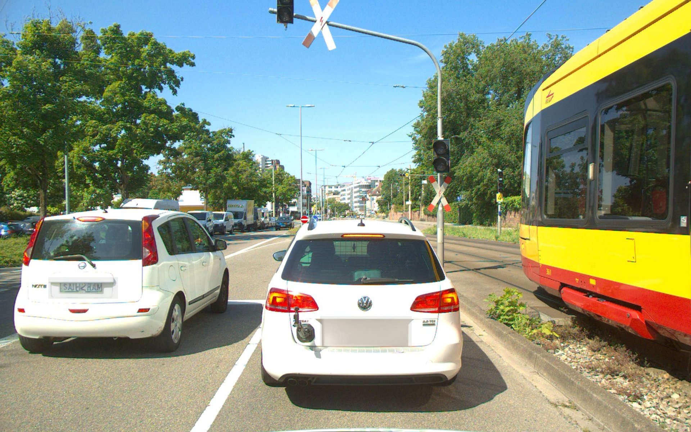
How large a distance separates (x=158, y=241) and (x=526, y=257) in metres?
5.77

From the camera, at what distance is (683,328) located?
16.4 ft

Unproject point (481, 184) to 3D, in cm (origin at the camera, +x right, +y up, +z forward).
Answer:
(1163, 240, 5179)

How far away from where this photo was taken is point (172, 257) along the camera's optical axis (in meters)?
6.45

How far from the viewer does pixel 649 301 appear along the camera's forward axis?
547 centimetres

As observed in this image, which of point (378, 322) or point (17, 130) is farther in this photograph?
point (17, 130)

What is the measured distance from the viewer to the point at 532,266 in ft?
28.9

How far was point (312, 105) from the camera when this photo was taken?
160ft

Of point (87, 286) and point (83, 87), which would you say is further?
point (83, 87)

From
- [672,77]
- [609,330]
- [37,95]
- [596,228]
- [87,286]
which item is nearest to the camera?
[672,77]

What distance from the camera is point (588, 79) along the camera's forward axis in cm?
688

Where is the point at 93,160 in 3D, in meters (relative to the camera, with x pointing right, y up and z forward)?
(-13.22, 2.54, 29.76)

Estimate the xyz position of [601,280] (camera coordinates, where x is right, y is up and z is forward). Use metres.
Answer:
(2.79, -0.72, 6.48)

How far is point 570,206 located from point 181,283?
5.02 metres

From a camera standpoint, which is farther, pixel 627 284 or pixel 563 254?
pixel 563 254

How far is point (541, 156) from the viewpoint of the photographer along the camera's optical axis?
8461mm

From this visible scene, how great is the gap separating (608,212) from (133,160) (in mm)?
31067

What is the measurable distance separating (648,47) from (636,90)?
0.39 metres

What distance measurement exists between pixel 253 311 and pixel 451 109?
4981cm

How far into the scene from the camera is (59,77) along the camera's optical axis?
84.5ft

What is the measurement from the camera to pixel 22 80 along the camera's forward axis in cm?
2248

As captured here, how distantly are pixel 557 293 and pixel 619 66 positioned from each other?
2.99 m

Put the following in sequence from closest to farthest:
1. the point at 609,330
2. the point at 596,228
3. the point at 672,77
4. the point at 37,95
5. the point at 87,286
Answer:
the point at 672,77, the point at 87,286, the point at 596,228, the point at 609,330, the point at 37,95
